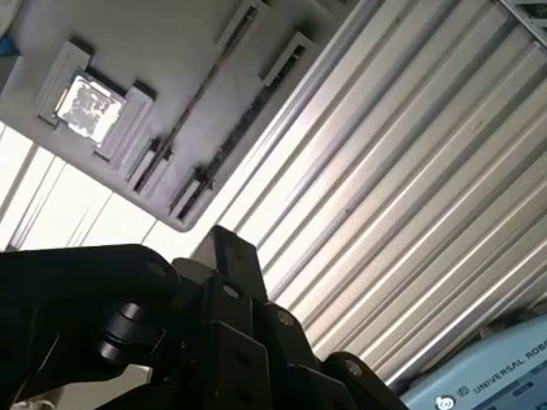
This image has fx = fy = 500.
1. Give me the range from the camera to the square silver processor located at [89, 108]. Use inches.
12.8 in or so.
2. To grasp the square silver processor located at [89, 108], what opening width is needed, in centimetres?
That'd be about 3.6 cm.
